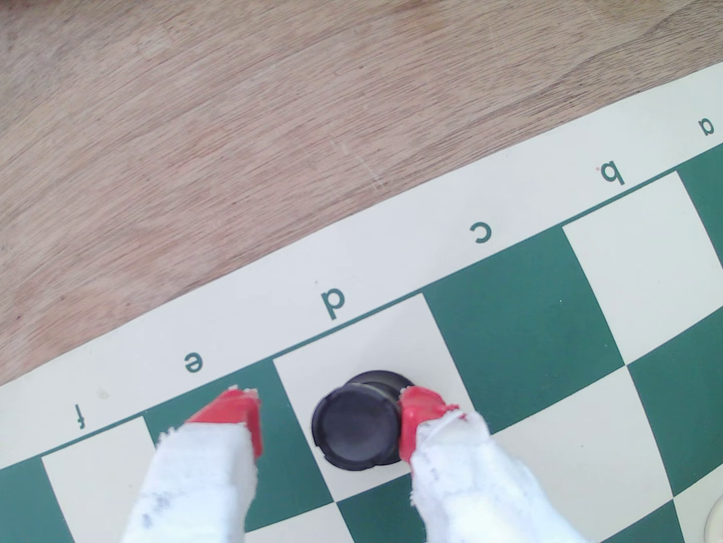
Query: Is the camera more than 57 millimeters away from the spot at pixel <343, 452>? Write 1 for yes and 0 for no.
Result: 1
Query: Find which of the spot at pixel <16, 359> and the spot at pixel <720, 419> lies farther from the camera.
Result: the spot at pixel <16, 359>
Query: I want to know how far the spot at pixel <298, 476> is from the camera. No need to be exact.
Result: approx. 139 millimeters
